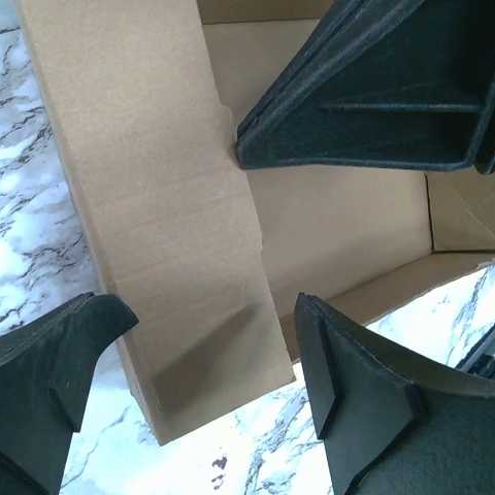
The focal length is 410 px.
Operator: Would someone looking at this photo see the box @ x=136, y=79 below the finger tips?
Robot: No.
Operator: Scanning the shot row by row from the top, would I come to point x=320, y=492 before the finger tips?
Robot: No.
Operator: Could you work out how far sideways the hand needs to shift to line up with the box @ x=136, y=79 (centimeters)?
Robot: Left by 2.1 cm.
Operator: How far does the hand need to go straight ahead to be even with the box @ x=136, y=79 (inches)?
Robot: 2.2 in.
